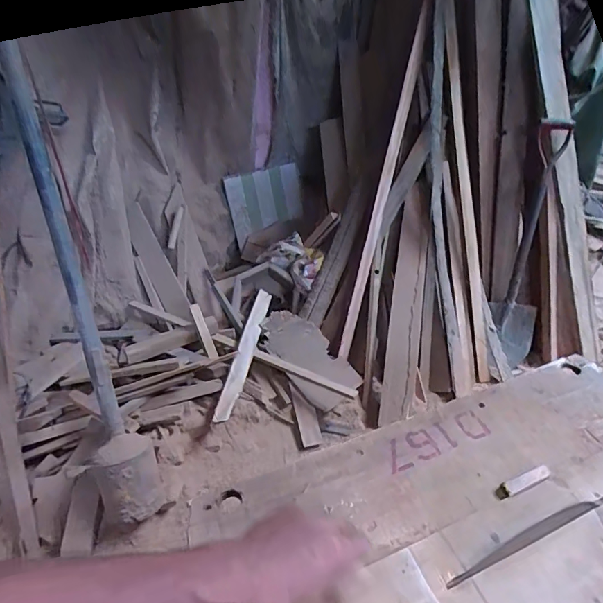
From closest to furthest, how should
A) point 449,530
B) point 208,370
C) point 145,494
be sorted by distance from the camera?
point 449,530
point 145,494
point 208,370

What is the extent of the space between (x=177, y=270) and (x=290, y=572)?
160.3cm

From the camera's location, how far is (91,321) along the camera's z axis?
3.526 ft

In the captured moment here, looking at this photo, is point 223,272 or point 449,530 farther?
point 223,272

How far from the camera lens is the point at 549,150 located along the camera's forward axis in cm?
146.7

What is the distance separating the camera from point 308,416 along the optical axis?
5.130ft

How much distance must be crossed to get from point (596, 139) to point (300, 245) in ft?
4.90

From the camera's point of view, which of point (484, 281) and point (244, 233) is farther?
point (244, 233)

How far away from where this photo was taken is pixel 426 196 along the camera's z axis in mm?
1655

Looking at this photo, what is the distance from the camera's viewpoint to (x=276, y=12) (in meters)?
2.18

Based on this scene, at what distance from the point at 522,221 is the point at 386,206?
19.88 inches

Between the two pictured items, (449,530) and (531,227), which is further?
(531,227)

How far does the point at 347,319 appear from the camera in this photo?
1664mm

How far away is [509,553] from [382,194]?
138.1 centimetres

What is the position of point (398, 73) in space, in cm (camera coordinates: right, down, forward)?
(47.3, -111.3, 207.6)

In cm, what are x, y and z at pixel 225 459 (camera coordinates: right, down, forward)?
(-25.7, 53.5, 144.0)

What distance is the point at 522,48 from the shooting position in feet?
4.75

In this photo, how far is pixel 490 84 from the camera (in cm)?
153.3

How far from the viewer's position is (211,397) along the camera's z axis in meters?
1.46

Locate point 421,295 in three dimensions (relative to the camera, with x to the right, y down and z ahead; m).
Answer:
(0.456, -0.022, 1.610)

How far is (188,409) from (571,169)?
5.222 ft

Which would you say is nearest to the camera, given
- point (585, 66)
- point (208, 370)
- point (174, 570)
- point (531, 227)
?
point (174, 570)

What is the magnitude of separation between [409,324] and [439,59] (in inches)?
40.01
